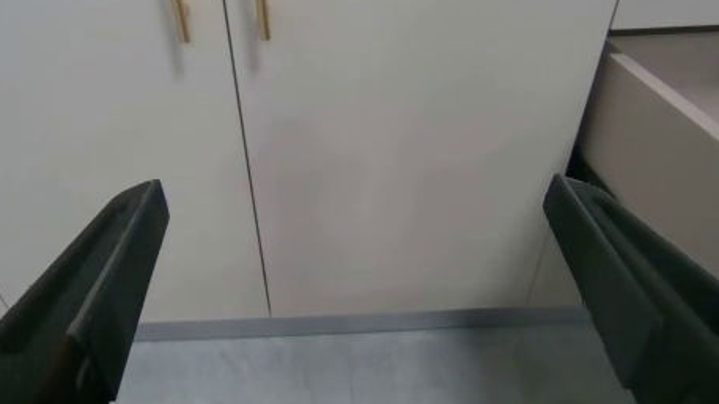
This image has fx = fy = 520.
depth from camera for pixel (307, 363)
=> 35.4 inches
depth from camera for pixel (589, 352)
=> 36.5 inches
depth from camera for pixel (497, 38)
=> 22.7 inches
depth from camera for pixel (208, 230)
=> 27.6 inches
